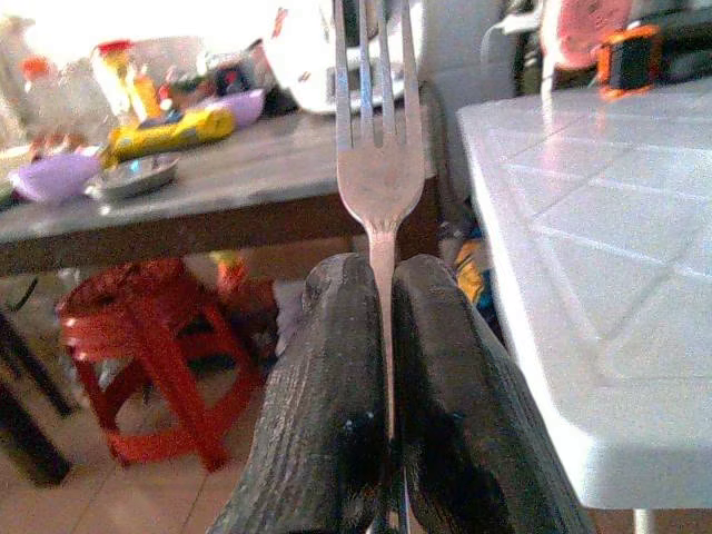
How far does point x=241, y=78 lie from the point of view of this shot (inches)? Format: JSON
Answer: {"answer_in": 43.6}
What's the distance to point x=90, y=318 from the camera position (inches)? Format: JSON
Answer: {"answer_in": 35.6}
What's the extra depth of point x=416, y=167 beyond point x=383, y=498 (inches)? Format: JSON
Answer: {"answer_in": 2.2}
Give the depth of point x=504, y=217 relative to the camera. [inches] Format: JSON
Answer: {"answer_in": 14.5}
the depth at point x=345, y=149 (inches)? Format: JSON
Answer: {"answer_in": 5.0}
